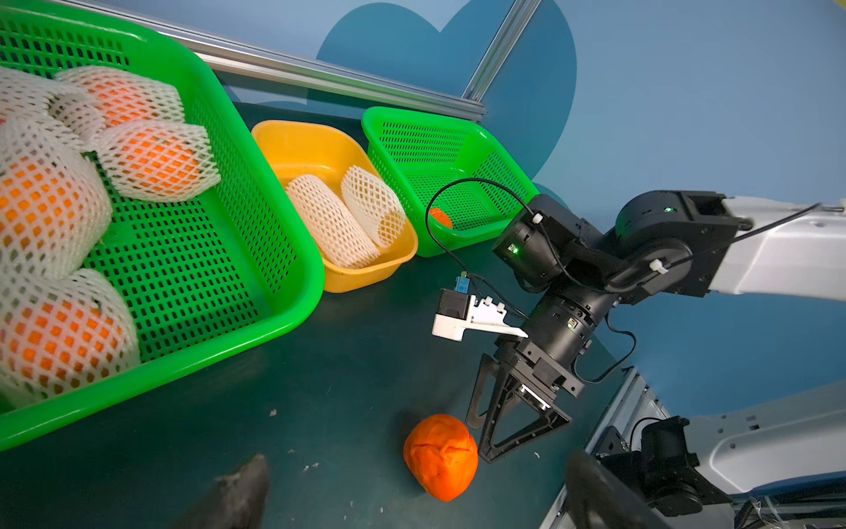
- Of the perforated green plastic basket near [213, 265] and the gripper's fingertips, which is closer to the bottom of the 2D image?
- The gripper's fingertips are nearer the bottom of the 2D image than the perforated green plastic basket near [213, 265].
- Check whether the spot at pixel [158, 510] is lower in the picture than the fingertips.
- Yes.
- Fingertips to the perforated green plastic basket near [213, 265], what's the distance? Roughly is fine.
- About 32 cm.
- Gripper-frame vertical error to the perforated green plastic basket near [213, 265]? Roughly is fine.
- Move the gripper 4 cm down.
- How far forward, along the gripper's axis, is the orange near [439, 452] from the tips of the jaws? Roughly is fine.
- 12 cm ahead.
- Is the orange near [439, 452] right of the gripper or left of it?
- Right, as far as I can tell.
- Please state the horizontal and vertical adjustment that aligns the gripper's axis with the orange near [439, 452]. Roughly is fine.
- The gripper should go 2 cm right and 18 cm down.
